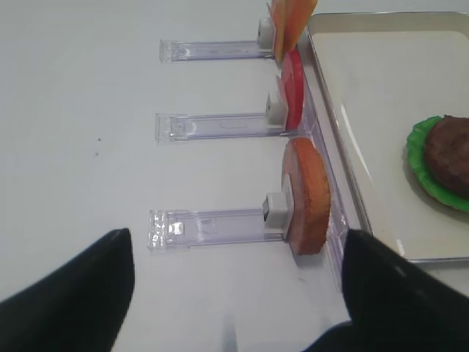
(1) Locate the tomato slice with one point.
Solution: (x=293, y=89)
